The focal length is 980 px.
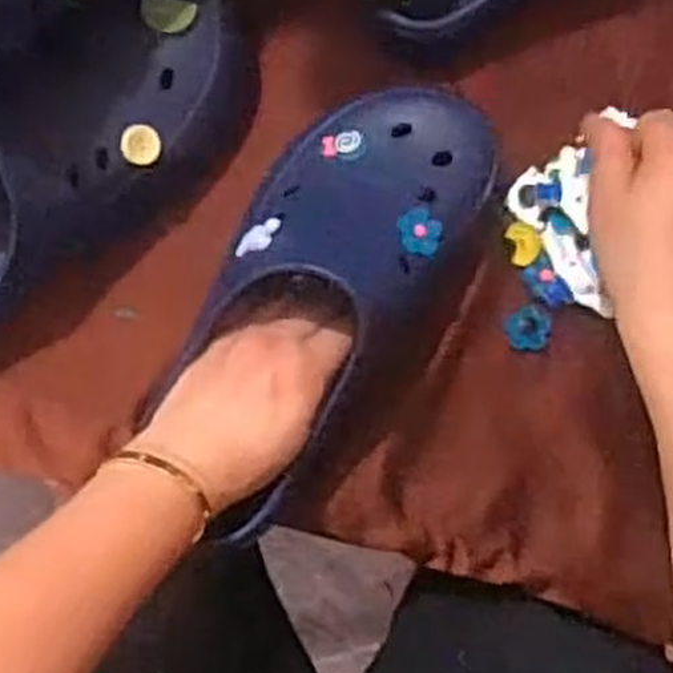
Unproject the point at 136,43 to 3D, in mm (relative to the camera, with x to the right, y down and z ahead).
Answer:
(-104, -153, 510)

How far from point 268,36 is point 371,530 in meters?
0.283

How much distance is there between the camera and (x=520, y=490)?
0.540 meters

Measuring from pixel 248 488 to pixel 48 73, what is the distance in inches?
8.94

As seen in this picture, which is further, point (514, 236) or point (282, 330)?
point (514, 236)

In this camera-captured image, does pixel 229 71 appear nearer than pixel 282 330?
No

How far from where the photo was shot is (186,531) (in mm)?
461

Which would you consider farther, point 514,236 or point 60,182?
point 514,236

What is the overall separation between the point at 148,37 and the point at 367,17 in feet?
0.429

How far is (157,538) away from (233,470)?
52mm

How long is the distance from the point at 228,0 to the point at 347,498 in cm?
28.1

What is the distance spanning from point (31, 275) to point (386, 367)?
0.196 meters

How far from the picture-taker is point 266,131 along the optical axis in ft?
1.894

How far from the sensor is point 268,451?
18.97 inches

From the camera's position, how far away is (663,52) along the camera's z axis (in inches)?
23.17

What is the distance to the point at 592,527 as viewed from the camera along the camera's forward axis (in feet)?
1.754

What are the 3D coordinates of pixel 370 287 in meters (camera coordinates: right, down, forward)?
(0.017, -0.024, 0.487)

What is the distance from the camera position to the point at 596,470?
1.760ft

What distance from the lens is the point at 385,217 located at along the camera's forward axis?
499 mm

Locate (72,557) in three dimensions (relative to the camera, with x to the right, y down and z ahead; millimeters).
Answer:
(-110, 92, 409)

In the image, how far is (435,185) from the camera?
1.669 ft
